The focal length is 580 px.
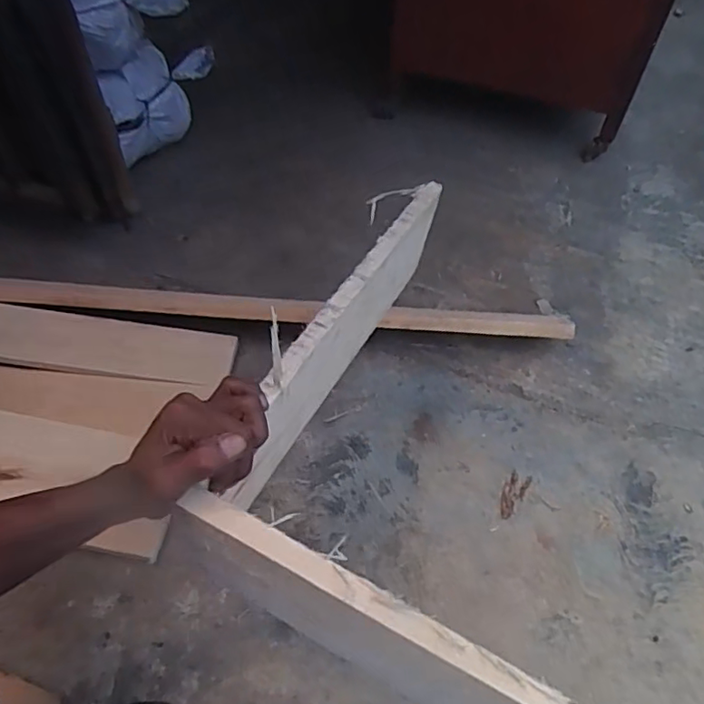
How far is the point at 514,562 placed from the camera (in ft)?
2.306

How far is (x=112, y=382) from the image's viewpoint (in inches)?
32.23

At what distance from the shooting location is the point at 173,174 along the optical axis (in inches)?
44.79

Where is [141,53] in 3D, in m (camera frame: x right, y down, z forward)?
(-0.390, -0.552, 1.079)

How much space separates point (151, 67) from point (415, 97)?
55.3 centimetres

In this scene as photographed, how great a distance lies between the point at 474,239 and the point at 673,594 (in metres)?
0.637

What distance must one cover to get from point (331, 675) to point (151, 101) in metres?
0.998

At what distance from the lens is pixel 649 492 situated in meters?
0.766

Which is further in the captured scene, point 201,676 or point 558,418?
point 558,418

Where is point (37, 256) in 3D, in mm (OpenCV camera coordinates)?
(-557, -170, 1032)

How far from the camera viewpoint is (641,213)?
112.3 cm

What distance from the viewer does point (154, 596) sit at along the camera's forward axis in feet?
2.175

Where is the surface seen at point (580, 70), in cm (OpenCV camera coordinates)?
(45.9, -56.6, 117.1)

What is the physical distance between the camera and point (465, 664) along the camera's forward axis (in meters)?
0.378

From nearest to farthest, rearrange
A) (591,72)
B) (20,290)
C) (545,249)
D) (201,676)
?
(201,676)
(20,290)
(545,249)
(591,72)

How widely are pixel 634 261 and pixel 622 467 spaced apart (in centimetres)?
42.2

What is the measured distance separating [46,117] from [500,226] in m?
0.777

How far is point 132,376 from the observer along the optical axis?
822mm

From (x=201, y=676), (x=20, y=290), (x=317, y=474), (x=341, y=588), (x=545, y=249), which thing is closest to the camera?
(x=341, y=588)

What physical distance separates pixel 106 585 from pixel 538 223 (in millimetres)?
915

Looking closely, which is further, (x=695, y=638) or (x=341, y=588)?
(x=695, y=638)

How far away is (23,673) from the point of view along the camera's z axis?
600 mm

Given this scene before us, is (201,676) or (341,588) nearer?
(341,588)
